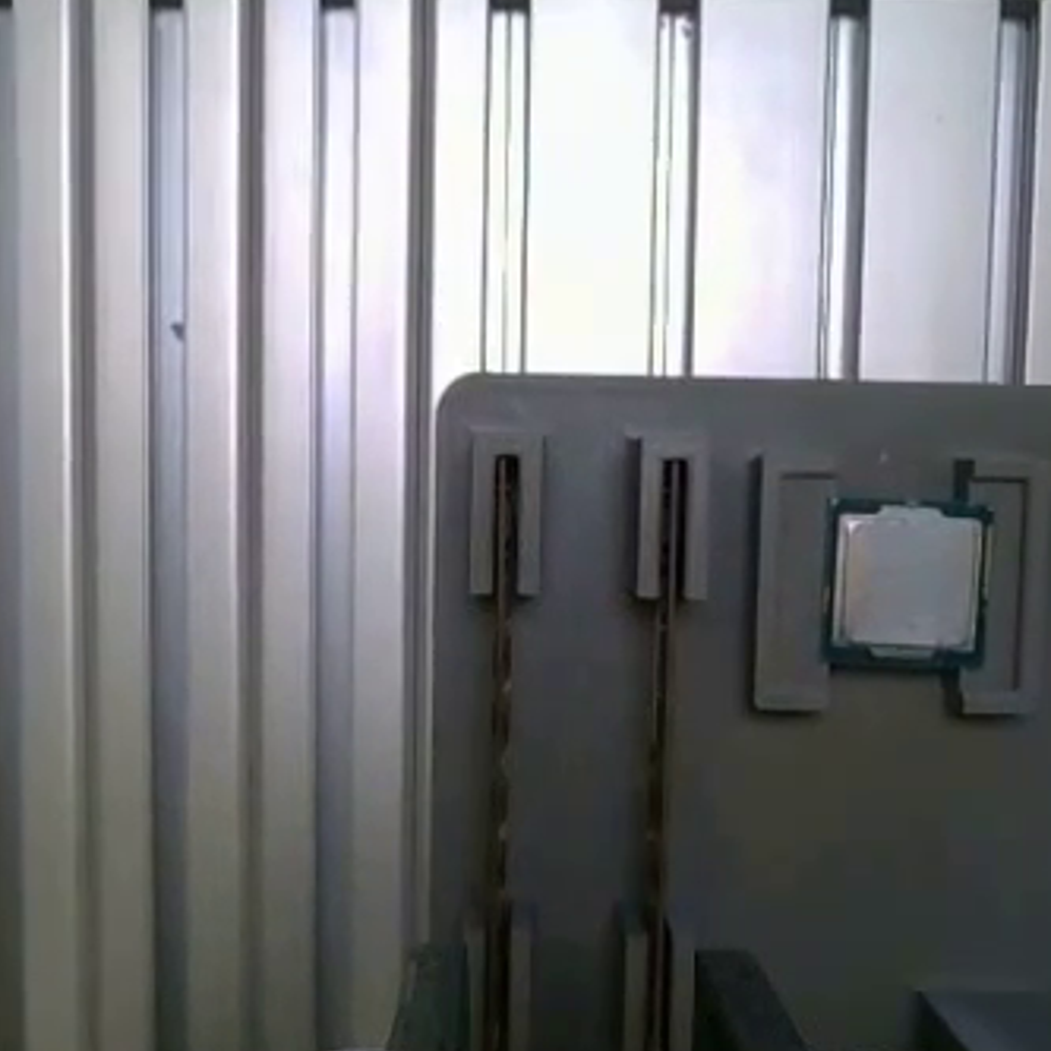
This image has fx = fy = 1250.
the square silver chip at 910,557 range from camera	0.275 m
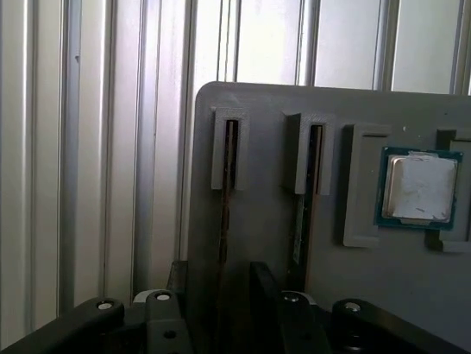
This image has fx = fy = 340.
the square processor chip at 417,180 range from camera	0.154 m
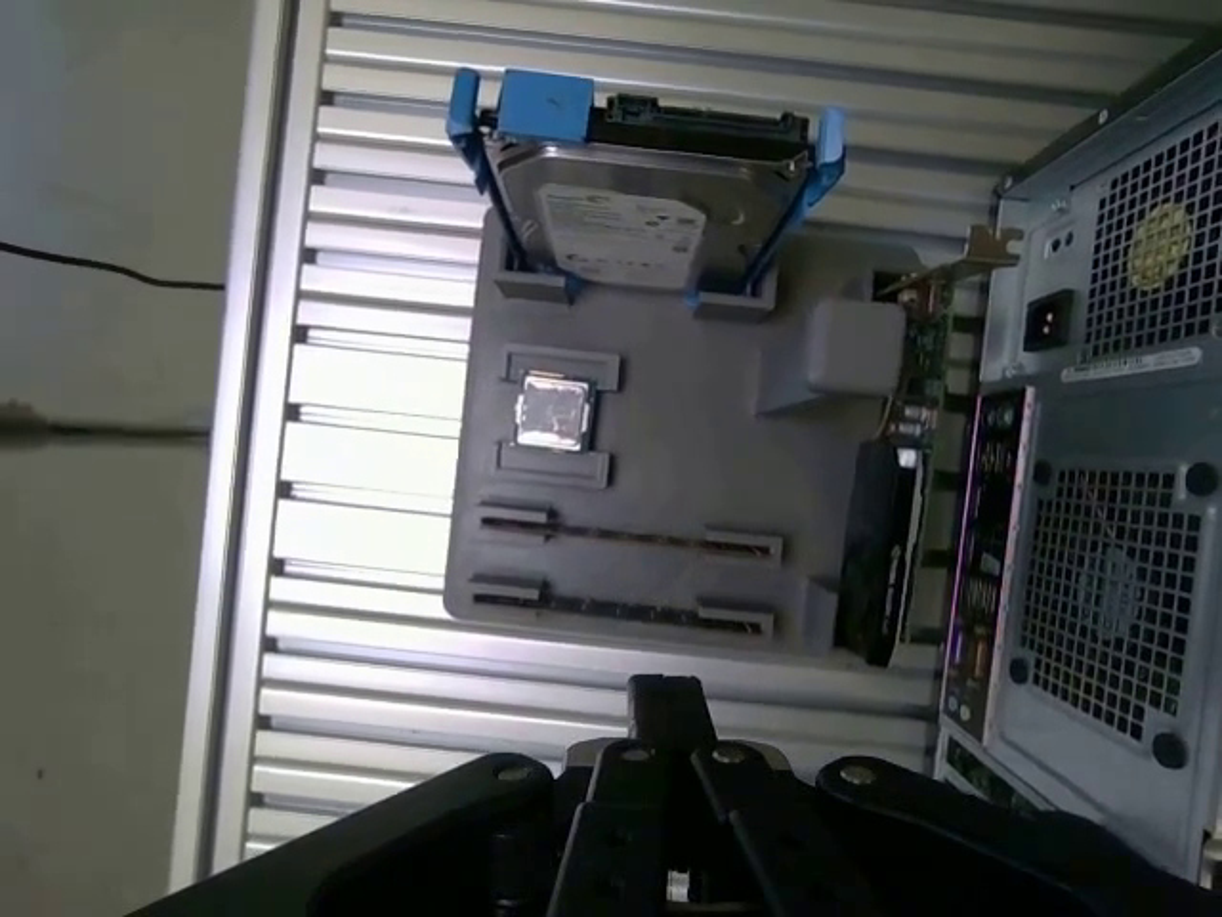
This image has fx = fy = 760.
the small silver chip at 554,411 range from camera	0.358 m
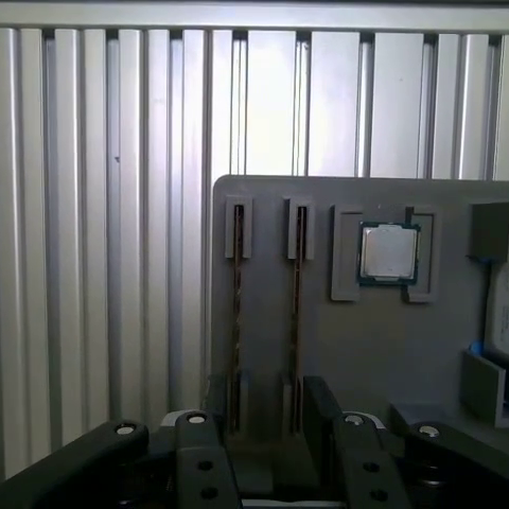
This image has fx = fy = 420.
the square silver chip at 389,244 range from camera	0.247 m
